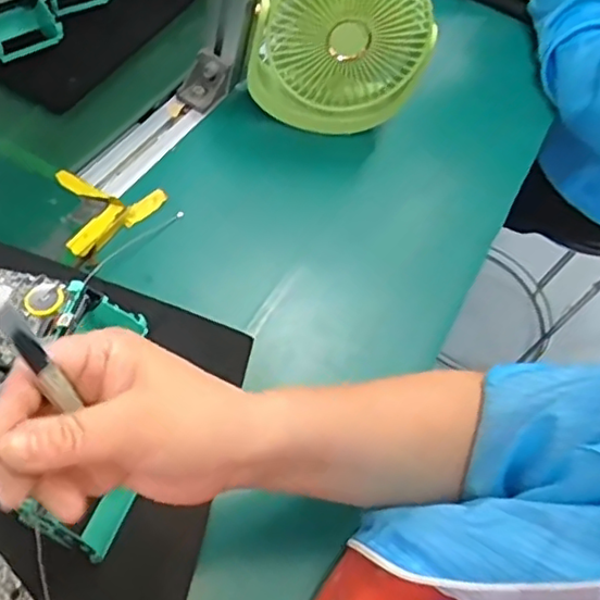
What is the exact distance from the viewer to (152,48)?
2.276ft

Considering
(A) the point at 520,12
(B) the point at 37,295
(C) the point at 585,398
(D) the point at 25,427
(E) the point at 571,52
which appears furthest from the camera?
(A) the point at 520,12

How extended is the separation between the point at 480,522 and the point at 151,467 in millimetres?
160

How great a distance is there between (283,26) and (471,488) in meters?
0.405

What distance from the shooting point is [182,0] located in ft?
2.380

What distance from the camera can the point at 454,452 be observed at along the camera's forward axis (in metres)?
0.400

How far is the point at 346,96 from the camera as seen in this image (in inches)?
25.94

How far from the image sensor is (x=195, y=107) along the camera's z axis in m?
0.644

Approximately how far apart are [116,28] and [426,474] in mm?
542

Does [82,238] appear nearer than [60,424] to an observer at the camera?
No

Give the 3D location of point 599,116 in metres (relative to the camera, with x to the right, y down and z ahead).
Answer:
(0.331, -0.205, 0.757)

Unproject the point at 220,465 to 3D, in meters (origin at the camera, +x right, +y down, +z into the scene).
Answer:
(-0.038, 0.076, 0.311)

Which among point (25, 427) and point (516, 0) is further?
point (516, 0)

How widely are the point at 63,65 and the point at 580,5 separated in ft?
2.027

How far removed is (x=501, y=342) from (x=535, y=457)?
1372 millimetres

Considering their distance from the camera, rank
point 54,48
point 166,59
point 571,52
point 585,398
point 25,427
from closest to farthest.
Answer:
point 25,427 → point 585,398 → point 54,48 → point 166,59 → point 571,52

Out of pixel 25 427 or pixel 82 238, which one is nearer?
pixel 25 427

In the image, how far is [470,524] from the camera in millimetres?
335

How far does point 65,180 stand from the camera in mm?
537

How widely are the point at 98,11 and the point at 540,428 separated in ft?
1.889

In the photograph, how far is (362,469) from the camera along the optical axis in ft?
1.247

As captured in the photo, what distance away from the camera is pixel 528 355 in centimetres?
151.0

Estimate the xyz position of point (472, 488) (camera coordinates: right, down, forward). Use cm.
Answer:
(9.8, 10.8, 40.4)
